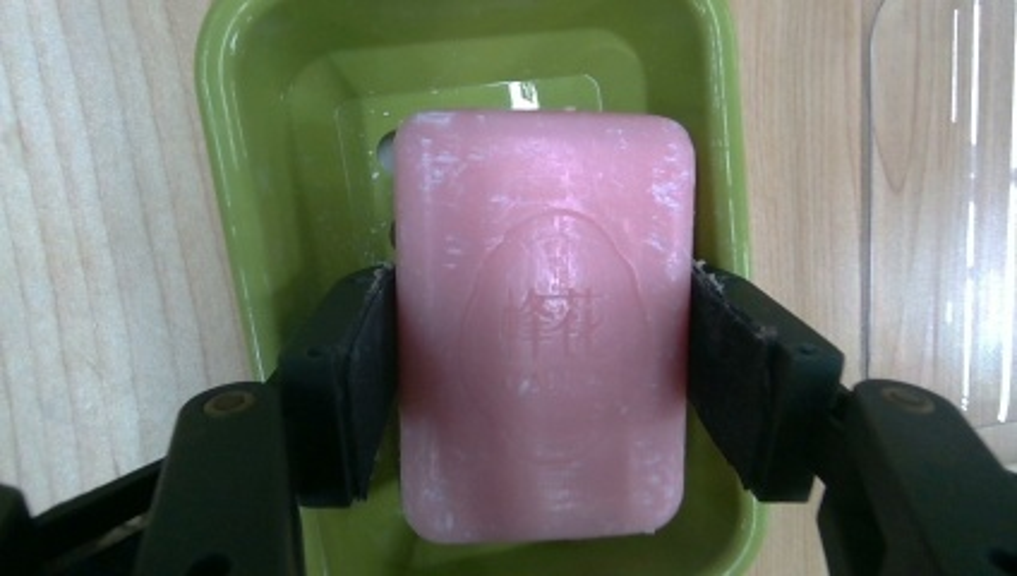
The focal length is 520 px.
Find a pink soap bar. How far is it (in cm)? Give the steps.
Location: (545, 195)
Edge pixels: (544, 114), (544, 538)
Size in the image = 538 − 114 = 424 px
Physical size ≈ 6.3 cm
Distance from the camera = focal length × physical size ÷ size in the image = 520 × 6.3 ÷ 424 = 7.7 cm
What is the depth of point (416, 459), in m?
0.080
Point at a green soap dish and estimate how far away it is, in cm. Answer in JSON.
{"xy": [320, 68], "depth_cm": 9.8}
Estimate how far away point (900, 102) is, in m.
0.142
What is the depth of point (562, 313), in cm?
7.4
